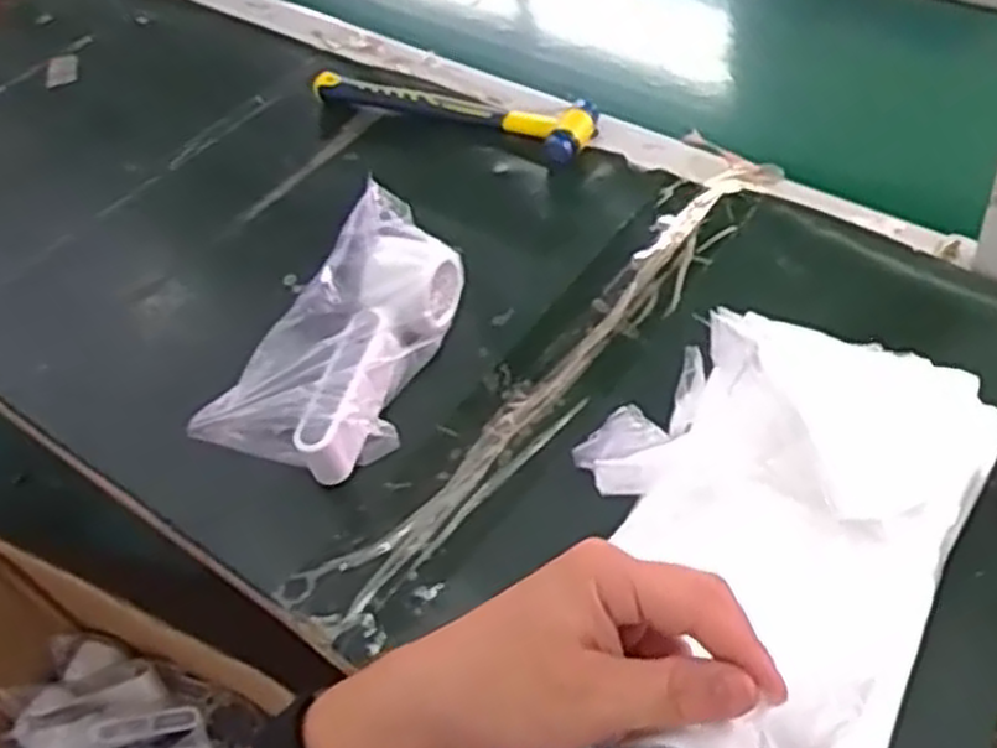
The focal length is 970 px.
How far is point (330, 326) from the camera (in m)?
0.549
